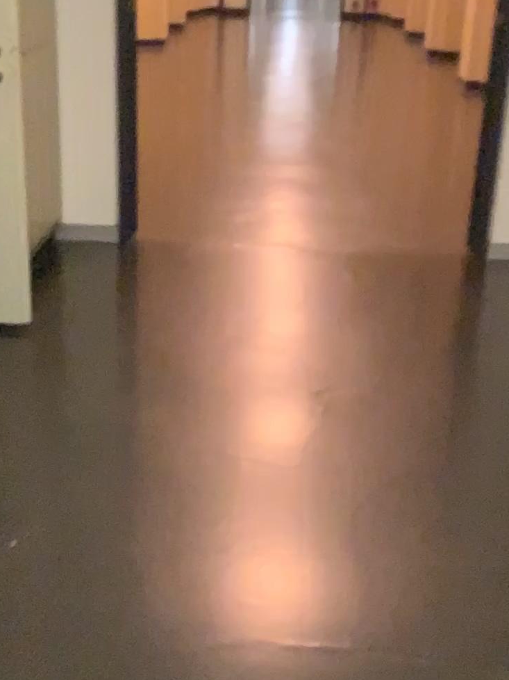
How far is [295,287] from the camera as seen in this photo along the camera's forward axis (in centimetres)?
464

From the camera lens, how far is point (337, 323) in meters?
4.26

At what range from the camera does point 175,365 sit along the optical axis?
3.81 m

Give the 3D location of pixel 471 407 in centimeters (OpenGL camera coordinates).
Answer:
(71, -22, -358)

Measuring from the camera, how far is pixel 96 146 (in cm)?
493

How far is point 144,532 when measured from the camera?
109 inches

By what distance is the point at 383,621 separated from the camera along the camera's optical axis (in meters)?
2.43

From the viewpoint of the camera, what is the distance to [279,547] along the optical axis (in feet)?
8.93

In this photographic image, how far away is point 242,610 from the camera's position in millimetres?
2455

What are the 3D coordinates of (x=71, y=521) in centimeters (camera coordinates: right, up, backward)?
(-47, -47, -279)

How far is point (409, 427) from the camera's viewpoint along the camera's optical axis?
342cm
